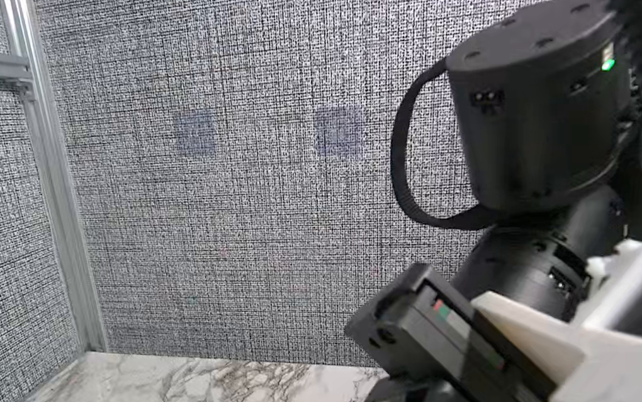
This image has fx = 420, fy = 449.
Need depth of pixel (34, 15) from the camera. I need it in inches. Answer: 27.5 in
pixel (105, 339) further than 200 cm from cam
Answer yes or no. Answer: no
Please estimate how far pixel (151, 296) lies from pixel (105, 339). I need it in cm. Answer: 14.6 cm
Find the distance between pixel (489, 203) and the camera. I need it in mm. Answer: 195 mm
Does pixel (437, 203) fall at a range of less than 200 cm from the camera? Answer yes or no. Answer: yes
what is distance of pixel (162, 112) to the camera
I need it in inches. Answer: 27.5 in
